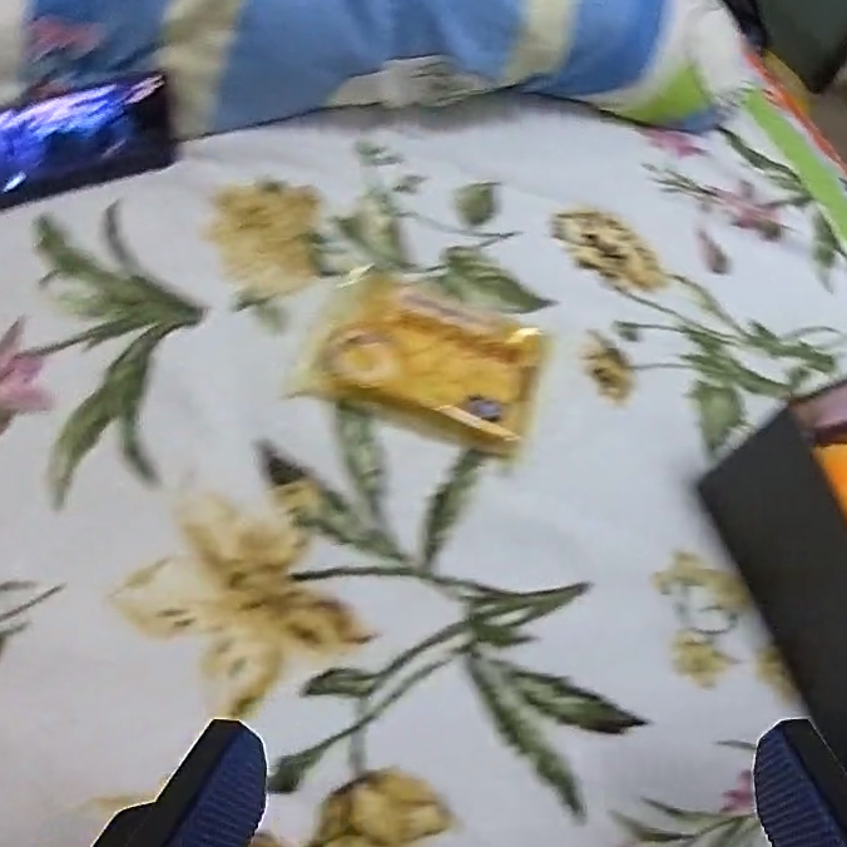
Suppose the yellow snack packet seen at (424,366) gets towed away from the lit phone. Which side of the yellow snack packet seen at (424,366) is at the front, right or left? Right
If the image were displayed upside down on a monitor, which of the lit phone or the yellow snack packet seen at (424,366) would a viewer see further up the screen? The yellow snack packet
Suppose someone exchanges the positions of the lit phone and the yellow snack packet seen at (424,366); where would the lit phone sit relative to the yellow snack packet seen at (424,366) in the photo, right or left? Right
